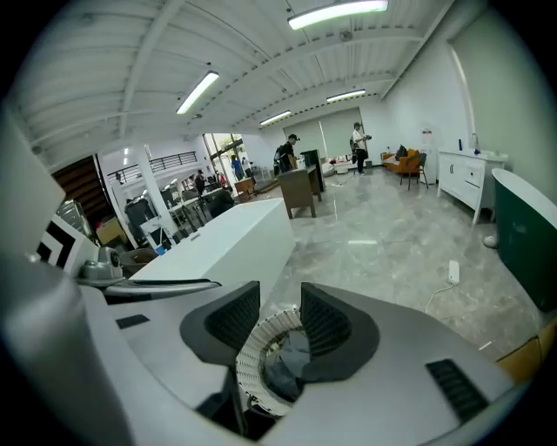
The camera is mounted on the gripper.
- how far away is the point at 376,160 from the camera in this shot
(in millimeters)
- About 4219 mm.
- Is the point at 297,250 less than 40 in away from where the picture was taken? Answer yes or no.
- No.
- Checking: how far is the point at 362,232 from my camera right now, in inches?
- About 52.3 in.
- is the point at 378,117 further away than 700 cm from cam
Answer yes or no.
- No.
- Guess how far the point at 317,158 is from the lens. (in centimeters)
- About 278.7 cm.
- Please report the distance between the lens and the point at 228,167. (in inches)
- About 198.8 in.
